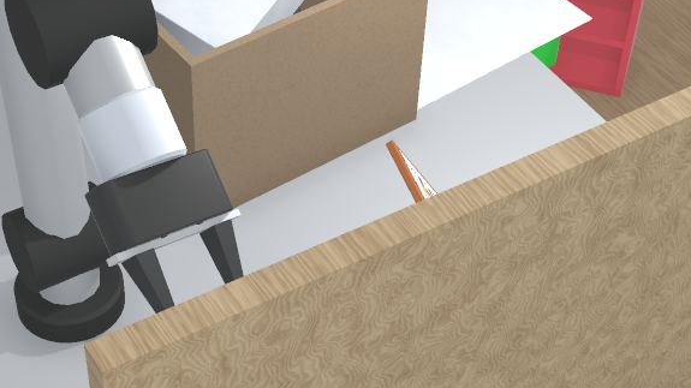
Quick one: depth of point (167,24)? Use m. 1.49
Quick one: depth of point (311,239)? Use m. 1.56
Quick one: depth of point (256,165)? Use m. 1.57
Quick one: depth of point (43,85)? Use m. 1.11
